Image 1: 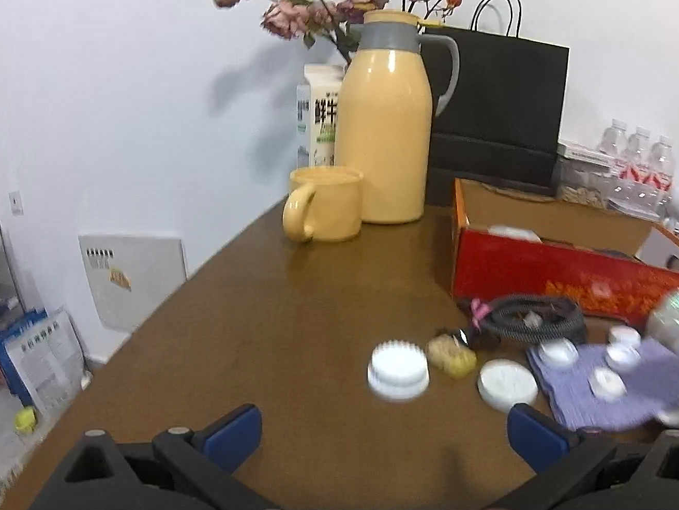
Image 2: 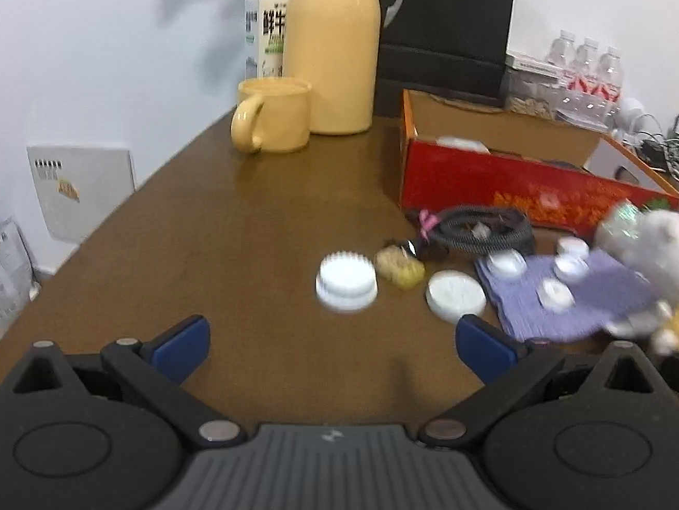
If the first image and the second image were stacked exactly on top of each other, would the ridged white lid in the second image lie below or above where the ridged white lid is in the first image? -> above
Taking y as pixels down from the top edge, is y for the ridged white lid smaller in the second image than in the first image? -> yes
